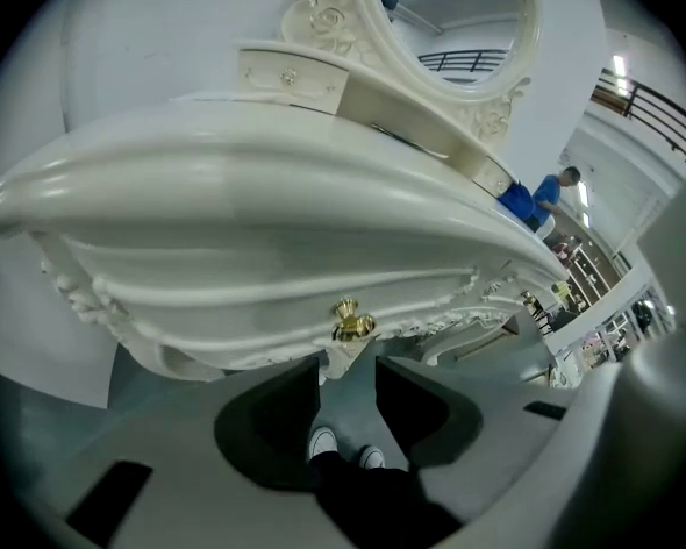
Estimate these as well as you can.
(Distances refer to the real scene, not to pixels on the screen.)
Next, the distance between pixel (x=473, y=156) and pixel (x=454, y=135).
10.2 centimetres
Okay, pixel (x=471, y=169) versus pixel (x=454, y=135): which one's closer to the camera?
Pixel (x=454, y=135)
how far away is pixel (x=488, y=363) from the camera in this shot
84.8 centimetres
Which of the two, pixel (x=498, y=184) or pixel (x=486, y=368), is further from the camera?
Pixel (x=486, y=368)
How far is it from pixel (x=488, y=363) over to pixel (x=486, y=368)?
3.4 centimetres
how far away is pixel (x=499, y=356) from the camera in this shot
82.2 centimetres
